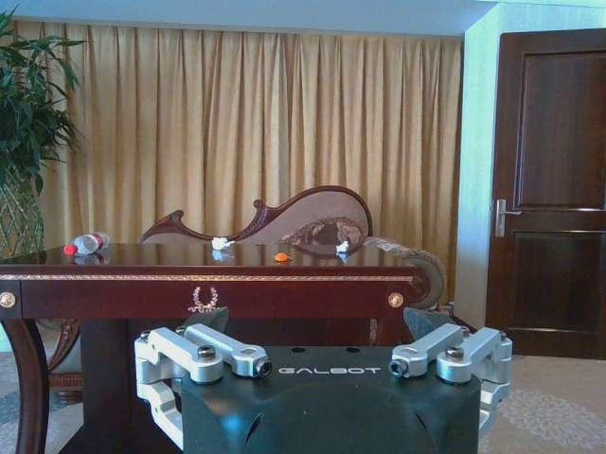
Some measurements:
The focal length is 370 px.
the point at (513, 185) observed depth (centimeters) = 232
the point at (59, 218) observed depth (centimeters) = 304
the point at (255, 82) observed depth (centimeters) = 309
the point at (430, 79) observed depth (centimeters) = 320
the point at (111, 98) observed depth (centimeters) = 301
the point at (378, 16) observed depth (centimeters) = 261
